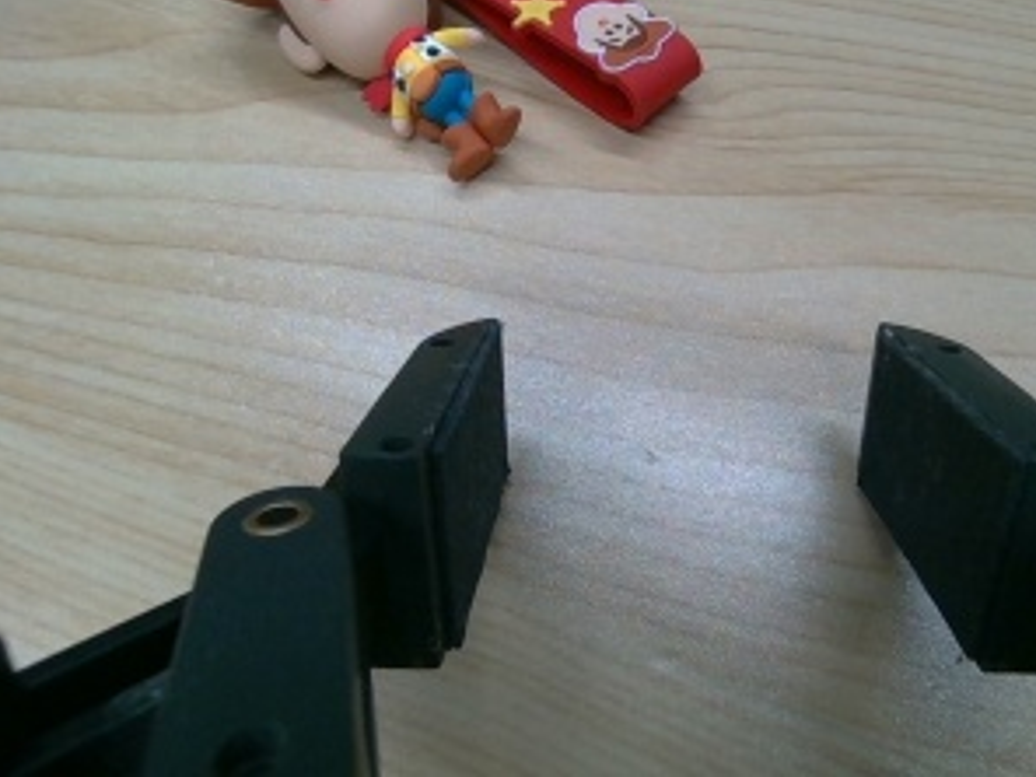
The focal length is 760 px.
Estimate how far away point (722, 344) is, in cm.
12.1
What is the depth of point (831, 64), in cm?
15.2
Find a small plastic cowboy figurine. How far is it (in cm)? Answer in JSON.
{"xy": [428, 96], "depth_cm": 13.0}
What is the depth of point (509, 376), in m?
0.118
